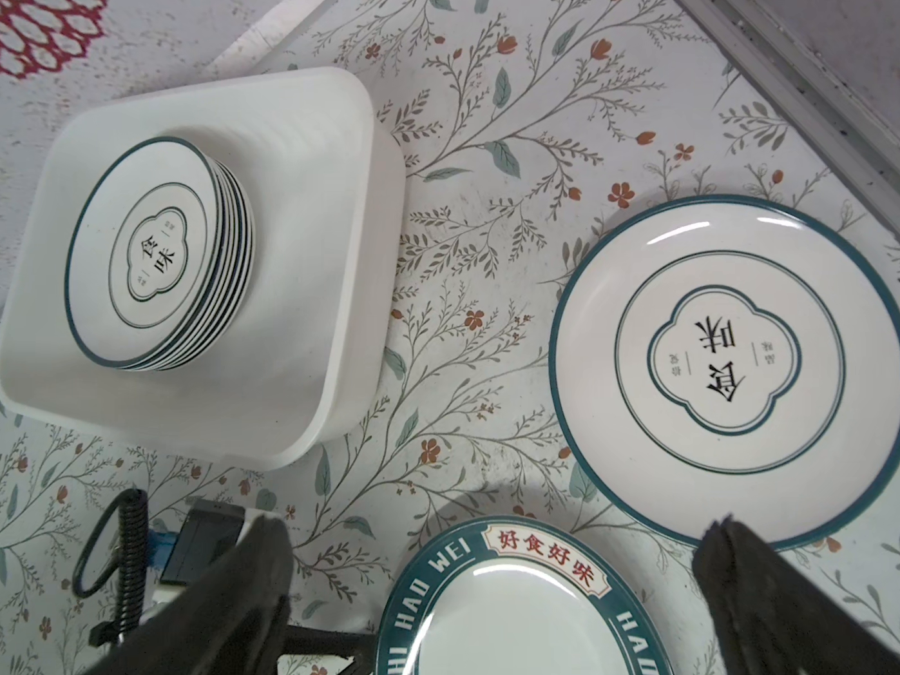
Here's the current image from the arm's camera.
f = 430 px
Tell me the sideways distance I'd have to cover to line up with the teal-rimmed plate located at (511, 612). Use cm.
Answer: right: 0.3 centimetres
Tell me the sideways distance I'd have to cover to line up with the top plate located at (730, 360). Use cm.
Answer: right: 12.9 centimetres
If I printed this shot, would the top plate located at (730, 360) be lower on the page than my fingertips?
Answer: no
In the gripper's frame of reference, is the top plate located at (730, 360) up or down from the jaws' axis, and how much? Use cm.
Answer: down: 5.1 centimetres
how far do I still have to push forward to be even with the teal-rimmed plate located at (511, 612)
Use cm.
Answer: approximately 9.6 centimetres
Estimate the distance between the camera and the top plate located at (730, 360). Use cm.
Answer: approximately 25.0 centimetres
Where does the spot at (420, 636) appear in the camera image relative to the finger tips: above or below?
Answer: below
